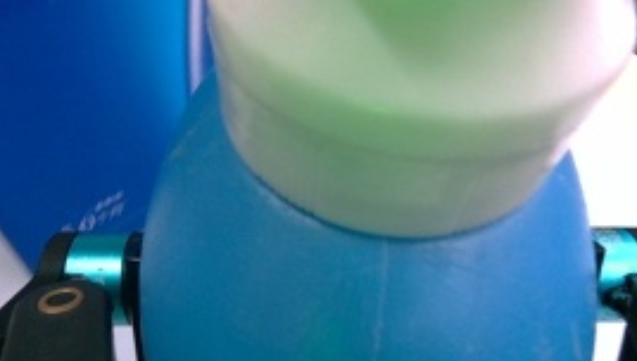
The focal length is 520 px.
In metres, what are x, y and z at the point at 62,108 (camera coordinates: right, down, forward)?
(-0.093, -0.026, 0.181)

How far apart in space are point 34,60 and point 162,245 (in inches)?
4.88

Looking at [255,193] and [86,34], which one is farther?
[86,34]

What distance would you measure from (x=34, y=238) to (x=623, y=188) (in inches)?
12.46

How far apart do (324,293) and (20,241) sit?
0.639 ft

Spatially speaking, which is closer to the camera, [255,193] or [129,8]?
[255,193]

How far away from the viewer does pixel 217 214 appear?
6.8 centimetres

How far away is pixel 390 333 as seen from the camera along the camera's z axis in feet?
0.20

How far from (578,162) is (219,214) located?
12.09 inches

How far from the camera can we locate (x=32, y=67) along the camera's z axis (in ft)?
0.53

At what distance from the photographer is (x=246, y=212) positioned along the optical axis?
6.7 cm

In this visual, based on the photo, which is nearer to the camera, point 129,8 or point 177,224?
point 177,224

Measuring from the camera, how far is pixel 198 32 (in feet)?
0.66

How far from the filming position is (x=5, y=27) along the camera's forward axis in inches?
5.86

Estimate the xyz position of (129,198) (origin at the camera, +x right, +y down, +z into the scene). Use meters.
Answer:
(-0.089, 0.008, 0.239)

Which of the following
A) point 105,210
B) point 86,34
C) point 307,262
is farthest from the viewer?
point 105,210

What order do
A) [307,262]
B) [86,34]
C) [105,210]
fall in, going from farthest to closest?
[105,210]
[86,34]
[307,262]

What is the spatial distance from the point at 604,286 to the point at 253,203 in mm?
60

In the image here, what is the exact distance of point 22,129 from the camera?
176mm

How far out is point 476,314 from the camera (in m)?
0.06

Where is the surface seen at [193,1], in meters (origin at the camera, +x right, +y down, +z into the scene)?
(-0.047, -0.067, 0.188)

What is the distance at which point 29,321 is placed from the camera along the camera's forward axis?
0.07 metres
